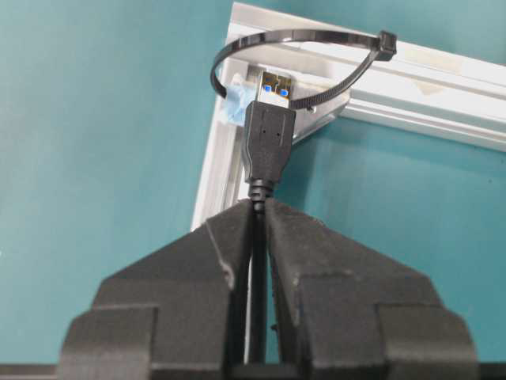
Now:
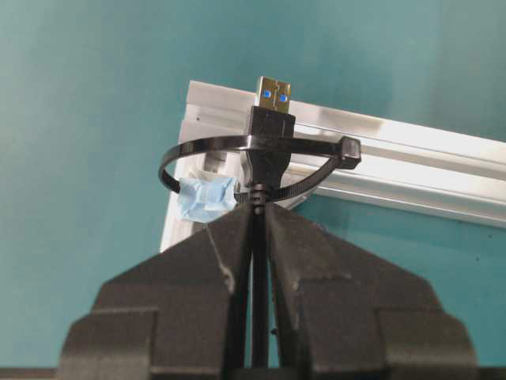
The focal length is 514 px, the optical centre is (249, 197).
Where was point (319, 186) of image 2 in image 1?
[350, 103]
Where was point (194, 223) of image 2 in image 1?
[237, 128]
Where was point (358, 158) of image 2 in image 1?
[394, 52]
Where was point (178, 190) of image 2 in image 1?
[224, 94]
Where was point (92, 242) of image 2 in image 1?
[139, 151]
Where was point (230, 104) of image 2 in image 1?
[270, 24]
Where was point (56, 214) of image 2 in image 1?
[107, 124]
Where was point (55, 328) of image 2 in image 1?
[108, 224]
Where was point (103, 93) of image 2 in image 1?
[149, 19]
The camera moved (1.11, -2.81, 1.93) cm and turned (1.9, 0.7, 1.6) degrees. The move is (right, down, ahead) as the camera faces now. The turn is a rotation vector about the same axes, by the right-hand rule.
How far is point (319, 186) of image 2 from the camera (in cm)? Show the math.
Same point in image 1: (350, 103)
Lens distortion: small
With the camera's turn undone = (350, 103) rotated by (-1.9, -0.7, -1.6) degrees = (341, 118)
Parallax in y = 118 − 186 = -68 px
Pixels from centre = 118 − 197 = -79 px
Depth = (focal length × move down − pixels from centre × move ahead) / parallax = (514 × (-2.81) − (-79) × 1.93) / (-68) = (-1444.34 − (-152.47)) / (-68) = -1291.87 / (-68) = 19.0 cm
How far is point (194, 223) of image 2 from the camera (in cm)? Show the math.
Same point in image 1: (237, 128)
Lens distortion: small
With the camera's turn undone = (237, 128) rotated by (-1.9, -0.7, -1.6) degrees = (229, 146)
Parallax in y = 146 − 223 = -77 px
Pixels from centre = 146 − 197 = -51 px
Depth = (focal length × move down − pixels from centre × move ahead) / parallax = (514 × (-2.81) − (-51) × 1.93) / (-77) = (-1444.34 − (-98.43)) / (-77) = -1345.91 / (-77) = 17.5 cm
